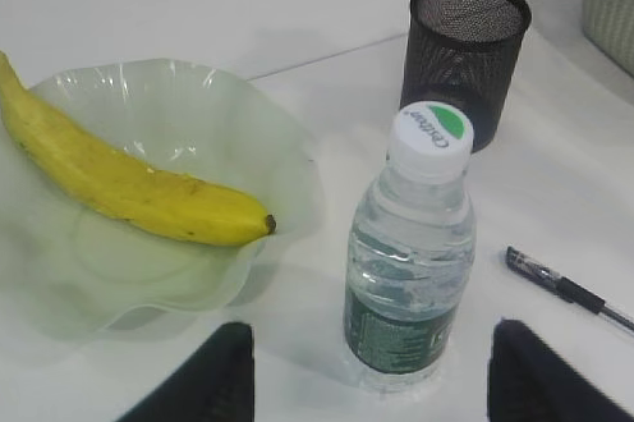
1. To separate the banana located at column 182, row 207 from the bottle located at column 412, row 239 by inserting the gripper between them, on which side of the banana located at column 182, row 207 does it enter in the image, left or right? Answer in JSON.
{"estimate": "right"}
2. If the camera were pointing due north, would the bottle located at column 412, row 239 be east or west of the banana located at column 182, row 207? Answer in JSON.
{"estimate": "east"}
3. A time-of-flight sensor at the camera times light round trips. Which gives the shorter round trip: the bottle located at column 412, row 239 or the banana located at column 182, row 207? Answer in JSON.
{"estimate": "the bottle"}
4. Does the banana located at column 182, row 207 fail to be farther from the camera than the bottle located at column 412, row 239? Answer in JSON.
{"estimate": "no"}
